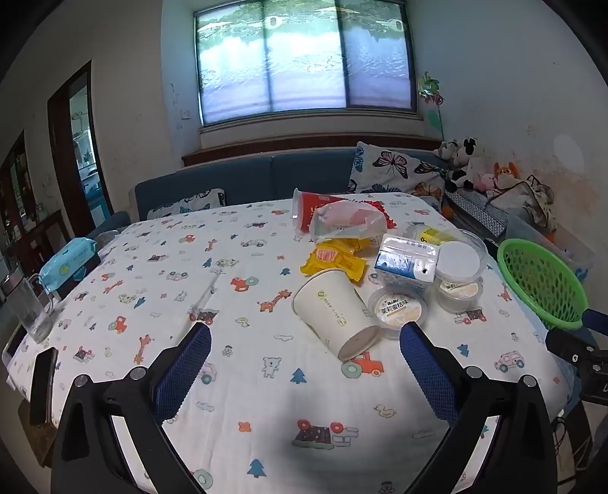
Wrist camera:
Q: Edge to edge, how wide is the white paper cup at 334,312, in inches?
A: 2.3 in
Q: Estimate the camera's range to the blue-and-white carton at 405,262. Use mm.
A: 220 mm
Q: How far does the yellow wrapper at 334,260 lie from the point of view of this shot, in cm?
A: 34.8 cm
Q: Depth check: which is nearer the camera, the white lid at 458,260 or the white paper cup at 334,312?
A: The white paper cup
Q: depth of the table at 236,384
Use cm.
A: 21.3 cm
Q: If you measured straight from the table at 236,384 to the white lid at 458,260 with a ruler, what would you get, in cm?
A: 32.3 cm
